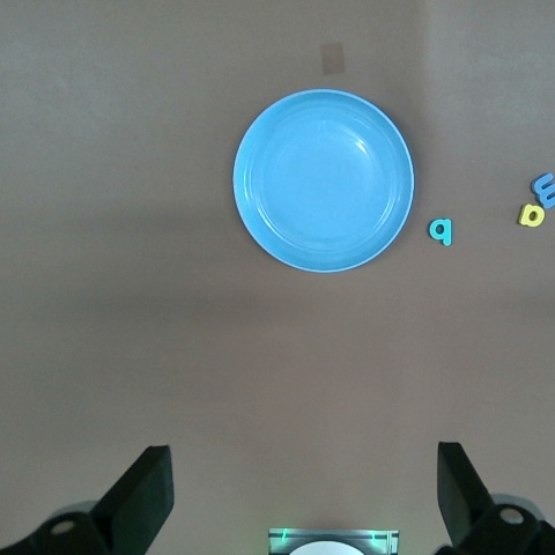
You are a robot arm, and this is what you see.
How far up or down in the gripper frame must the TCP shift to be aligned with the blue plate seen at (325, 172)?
up 6.1 inches
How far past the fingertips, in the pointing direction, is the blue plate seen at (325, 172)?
14.0 inches
